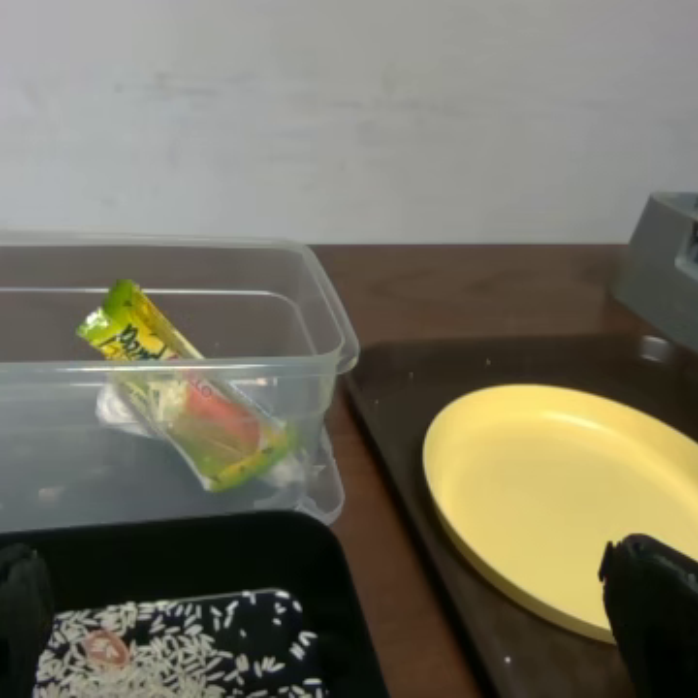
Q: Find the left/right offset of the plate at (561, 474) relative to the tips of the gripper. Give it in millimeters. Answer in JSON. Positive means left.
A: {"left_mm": -140}
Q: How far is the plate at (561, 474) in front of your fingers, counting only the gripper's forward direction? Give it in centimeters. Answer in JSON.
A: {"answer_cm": 22.8}
